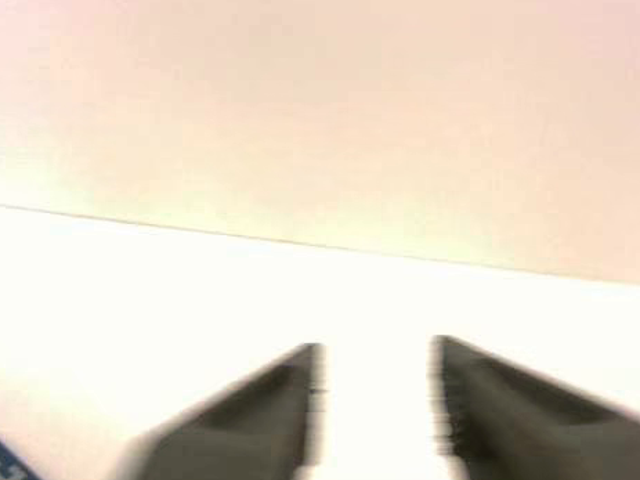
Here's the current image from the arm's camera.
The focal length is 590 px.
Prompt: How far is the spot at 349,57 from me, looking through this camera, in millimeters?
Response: The depth is 643 mm.

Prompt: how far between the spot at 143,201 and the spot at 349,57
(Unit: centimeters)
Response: Roughly 37.6 cm in a straight line.

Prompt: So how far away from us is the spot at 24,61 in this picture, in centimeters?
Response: About 76.2 cm from the camera.

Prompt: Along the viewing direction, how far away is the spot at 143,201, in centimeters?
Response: It's roughly 84.6 cm from the lens.

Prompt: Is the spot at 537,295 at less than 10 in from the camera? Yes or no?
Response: no

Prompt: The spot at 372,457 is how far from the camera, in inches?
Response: It's roughly 21.1 in from the lens.

